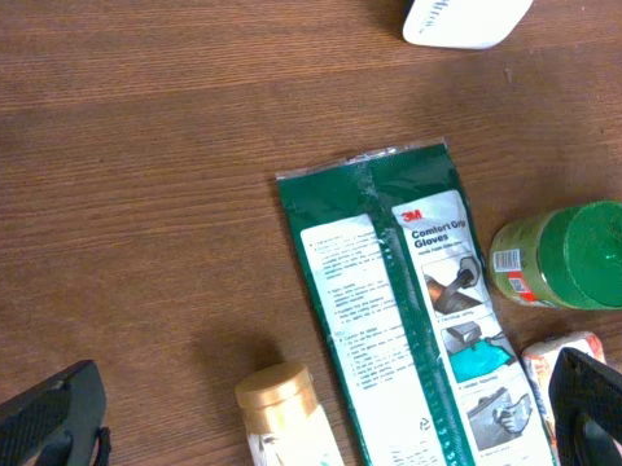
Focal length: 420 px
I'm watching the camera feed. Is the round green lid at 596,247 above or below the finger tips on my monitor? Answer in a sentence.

The round green lid at 596,247 appears above the finger tips in the photo.

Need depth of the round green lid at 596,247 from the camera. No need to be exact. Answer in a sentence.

The depth of the round green lid at 596,247 is 252 millimetres.

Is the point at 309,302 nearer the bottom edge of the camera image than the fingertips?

No.

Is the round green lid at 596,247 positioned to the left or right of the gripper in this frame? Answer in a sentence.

Compared with the jaws, the round green lid at 596,247 is off to the right.

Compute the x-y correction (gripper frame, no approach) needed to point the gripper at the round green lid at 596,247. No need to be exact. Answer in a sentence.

It's 169 millimetres to the right and 46 millimetres down in the gripper's frame.

